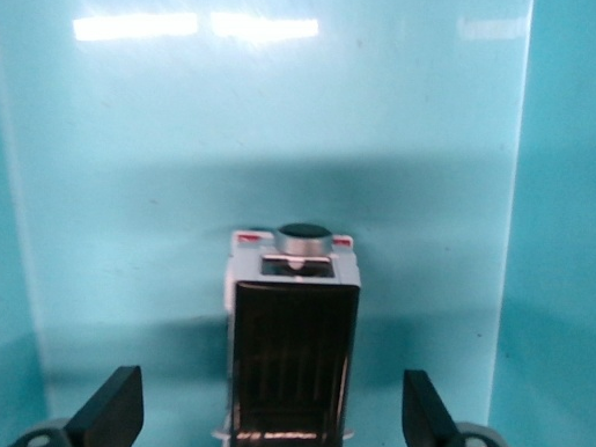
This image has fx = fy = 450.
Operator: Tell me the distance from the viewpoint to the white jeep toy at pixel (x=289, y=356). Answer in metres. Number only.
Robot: 0.157
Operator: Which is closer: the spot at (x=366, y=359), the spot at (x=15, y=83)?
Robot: spot at (x=15, y=83)
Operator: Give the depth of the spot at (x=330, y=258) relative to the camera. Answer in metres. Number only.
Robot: 0.168
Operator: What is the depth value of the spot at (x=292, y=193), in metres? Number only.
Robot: 0.196
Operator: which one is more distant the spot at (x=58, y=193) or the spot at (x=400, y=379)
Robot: spot at (x=400, y=379)
